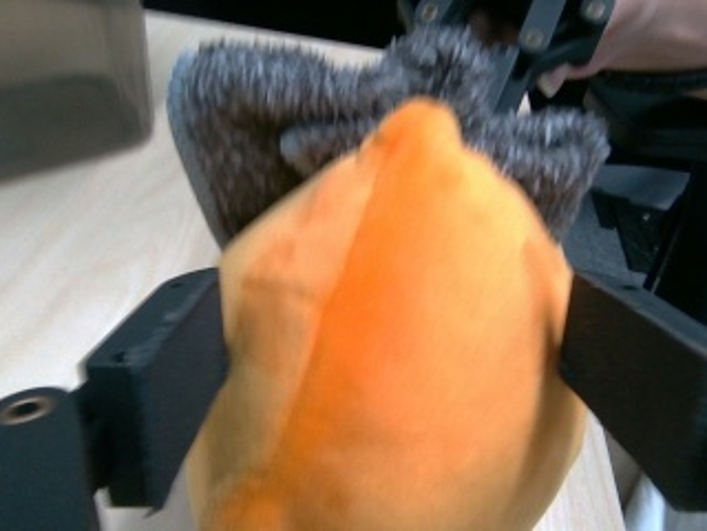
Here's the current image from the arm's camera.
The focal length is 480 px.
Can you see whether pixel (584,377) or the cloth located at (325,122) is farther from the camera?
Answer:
cloth located at (325,122)
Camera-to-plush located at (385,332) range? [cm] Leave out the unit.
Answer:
8.4
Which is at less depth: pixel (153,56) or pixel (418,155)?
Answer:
pixel (418,155)
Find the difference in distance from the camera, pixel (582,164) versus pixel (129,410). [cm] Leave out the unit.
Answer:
6.6
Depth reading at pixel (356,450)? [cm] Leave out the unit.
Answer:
8.1
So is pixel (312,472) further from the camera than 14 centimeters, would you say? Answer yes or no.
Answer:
No
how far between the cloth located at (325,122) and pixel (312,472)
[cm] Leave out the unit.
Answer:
8.4
